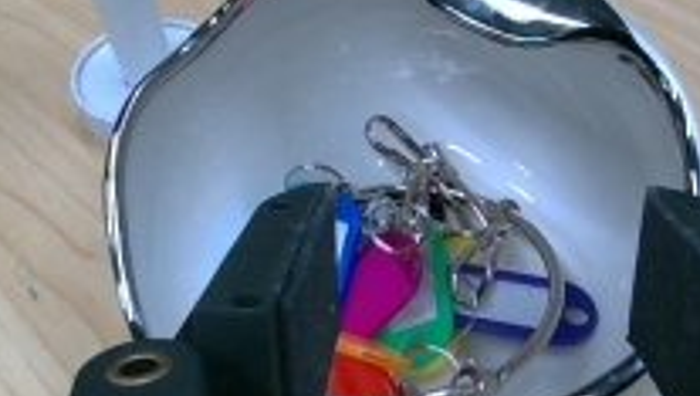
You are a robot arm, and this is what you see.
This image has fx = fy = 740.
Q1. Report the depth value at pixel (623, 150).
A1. 171 millimetres

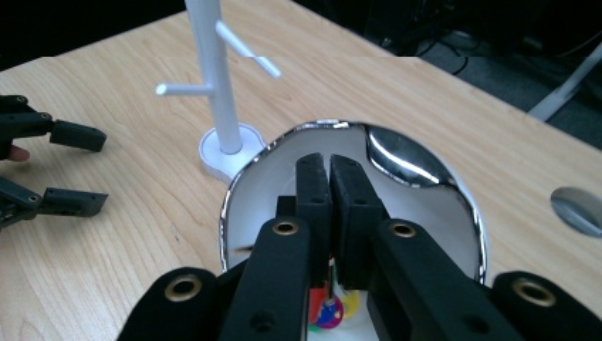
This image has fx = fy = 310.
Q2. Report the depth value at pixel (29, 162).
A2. 289 millimetres

